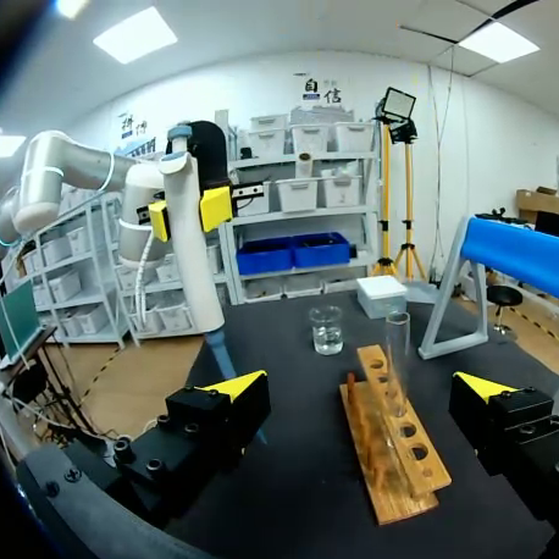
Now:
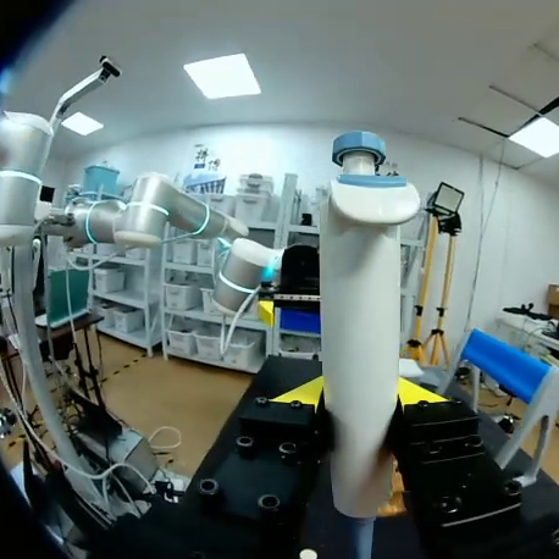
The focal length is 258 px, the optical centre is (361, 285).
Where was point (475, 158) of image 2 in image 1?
[422, 67]
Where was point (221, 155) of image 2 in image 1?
[147, 116]
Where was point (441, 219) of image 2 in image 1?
[393, 127]
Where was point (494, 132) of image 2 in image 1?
[442, 38]
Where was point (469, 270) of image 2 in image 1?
[430, 179]
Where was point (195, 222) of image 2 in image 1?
[99, 175]
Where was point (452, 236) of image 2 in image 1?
[407, 144]
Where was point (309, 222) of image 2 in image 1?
[249, 155]
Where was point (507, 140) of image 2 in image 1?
[456, 47]
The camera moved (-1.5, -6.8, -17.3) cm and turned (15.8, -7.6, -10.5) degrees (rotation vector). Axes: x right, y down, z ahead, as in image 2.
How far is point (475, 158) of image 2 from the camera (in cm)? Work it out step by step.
Same point in image 1: (422, 67)
Lens distortion: too large to triangulate
Depth: about 260.2 cm
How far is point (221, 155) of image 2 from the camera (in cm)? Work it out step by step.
Same point in image 1: (147, 116)
Lens distortion: too large to triangulate
Depth: about 231.9 cm
